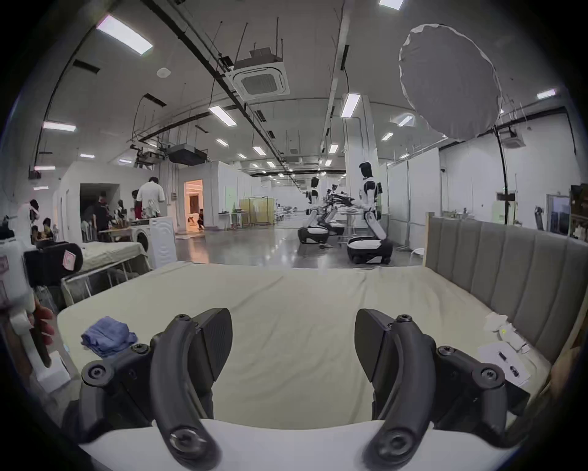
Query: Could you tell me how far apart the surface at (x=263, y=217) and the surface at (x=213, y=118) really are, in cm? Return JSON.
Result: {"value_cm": 512.7}
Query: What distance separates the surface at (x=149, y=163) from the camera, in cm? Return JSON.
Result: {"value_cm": 546.5}
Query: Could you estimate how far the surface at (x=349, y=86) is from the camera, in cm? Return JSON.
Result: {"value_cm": 438.1}
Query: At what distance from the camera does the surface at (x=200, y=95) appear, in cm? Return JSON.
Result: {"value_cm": 374.3}
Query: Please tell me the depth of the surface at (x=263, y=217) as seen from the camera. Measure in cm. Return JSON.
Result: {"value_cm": 780.8}
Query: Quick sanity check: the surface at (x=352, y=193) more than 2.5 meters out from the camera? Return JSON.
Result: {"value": true}
